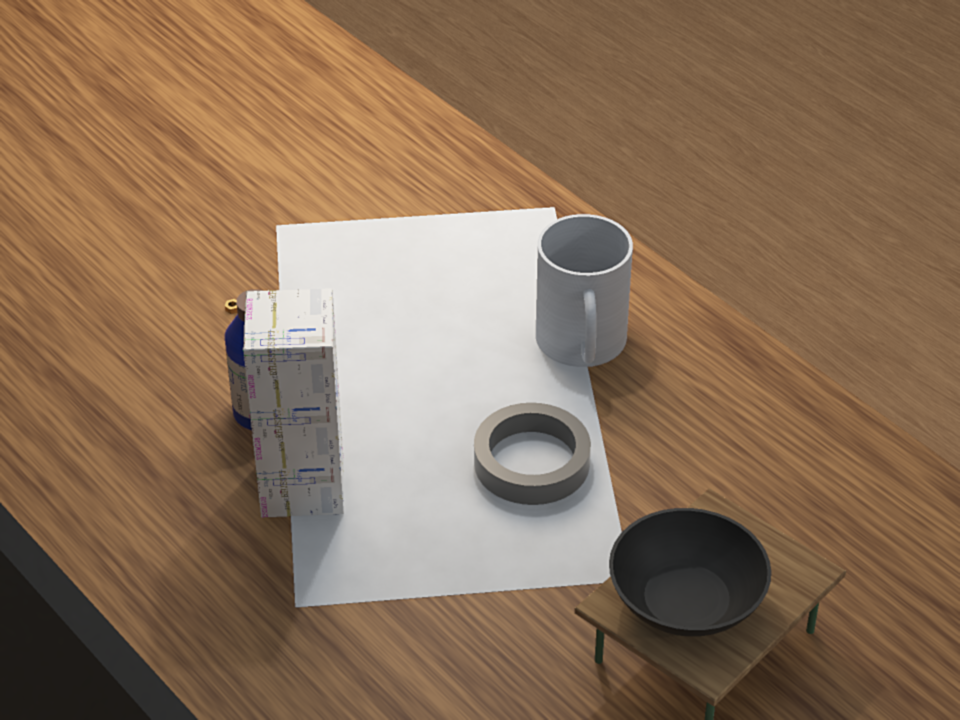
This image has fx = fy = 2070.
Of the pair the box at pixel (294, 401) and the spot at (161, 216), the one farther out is the spot at (161, 216).
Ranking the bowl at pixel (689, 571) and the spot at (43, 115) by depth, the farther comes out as the spot at (43, 115).
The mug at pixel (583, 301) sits 1.86 meters from the camera.
